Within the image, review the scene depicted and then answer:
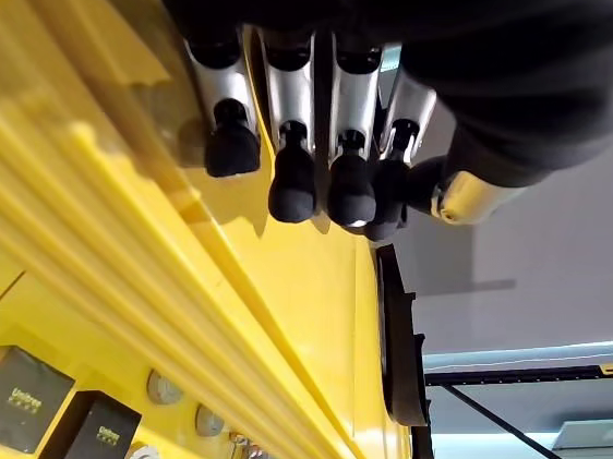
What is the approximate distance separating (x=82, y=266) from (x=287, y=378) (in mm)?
83

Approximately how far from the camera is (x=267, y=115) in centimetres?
11.4

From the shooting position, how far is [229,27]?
3.12 inches

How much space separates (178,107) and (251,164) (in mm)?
26

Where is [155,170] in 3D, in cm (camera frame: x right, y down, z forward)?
(-3.7, -1.4, 8.7)

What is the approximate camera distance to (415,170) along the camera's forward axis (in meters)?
0.103

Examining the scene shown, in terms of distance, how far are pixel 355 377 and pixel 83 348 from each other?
19.80 inches

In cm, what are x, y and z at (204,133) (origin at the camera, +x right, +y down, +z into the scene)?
(-2.9, -2.7, 10.2)

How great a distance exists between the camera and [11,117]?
65 millimetres

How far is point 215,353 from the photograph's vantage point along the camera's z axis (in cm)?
11.0

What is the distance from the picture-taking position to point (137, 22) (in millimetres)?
92

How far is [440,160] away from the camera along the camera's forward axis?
9.7 cm

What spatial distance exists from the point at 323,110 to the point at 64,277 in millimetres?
83

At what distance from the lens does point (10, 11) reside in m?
0.066

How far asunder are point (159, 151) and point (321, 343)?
131 mm

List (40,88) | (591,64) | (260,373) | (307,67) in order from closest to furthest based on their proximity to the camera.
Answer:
(591,64)
(40,88)
(307,67)
(260,373)

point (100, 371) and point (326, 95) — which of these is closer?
point (326, 95)

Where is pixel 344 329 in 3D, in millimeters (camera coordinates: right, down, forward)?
(27, 73, 240)

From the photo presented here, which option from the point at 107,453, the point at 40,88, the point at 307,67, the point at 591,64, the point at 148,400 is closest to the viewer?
the point at 591,64

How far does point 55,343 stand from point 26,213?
567mm

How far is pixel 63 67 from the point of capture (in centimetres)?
7.3

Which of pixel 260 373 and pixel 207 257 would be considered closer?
pixel 207 257
